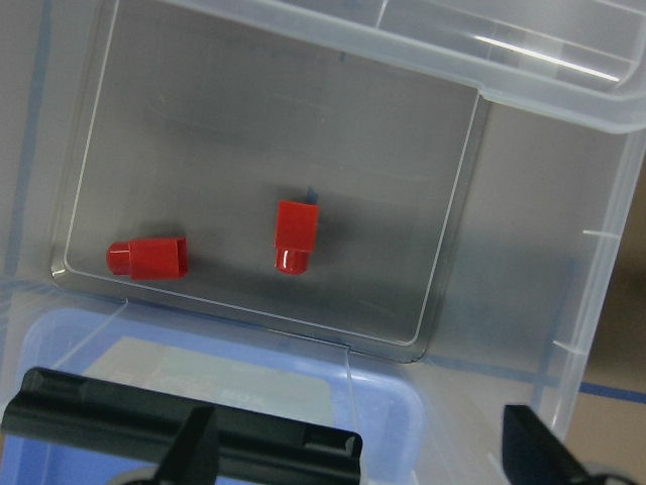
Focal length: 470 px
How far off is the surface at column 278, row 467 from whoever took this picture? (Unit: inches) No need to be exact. I'd estimate 9 inches.
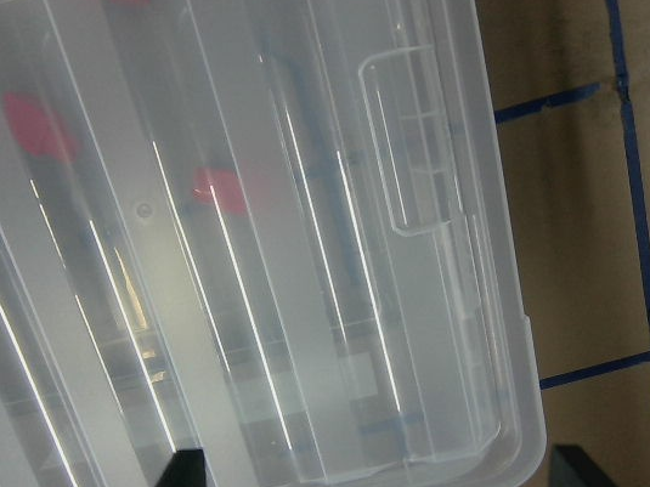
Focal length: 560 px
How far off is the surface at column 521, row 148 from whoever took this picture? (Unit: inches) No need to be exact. I'd estimate 17 inches.
